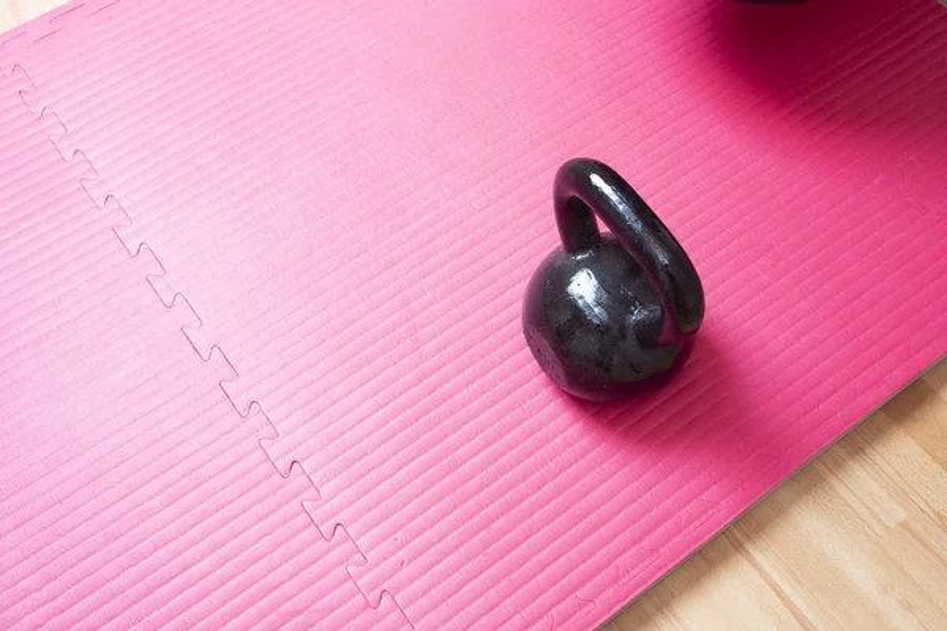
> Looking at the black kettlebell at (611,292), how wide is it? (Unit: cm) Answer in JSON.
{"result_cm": 14.0}
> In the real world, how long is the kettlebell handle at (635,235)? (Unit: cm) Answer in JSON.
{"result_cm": 15.7}
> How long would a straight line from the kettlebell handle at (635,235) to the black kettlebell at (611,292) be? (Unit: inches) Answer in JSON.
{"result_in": 3.3}
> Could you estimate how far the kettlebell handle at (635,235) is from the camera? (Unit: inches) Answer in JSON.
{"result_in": 39.7}
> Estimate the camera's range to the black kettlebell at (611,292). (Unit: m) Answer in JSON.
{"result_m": 1.080}
